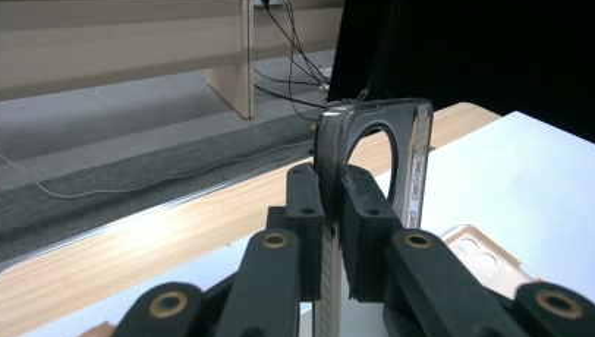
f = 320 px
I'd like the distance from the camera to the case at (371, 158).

Roughly 47.9 cm

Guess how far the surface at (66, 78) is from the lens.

Roughly 125.1 cm

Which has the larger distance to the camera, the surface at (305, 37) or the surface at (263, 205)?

The surface at (305, 37)

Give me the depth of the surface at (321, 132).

Roughly 10.7 cm

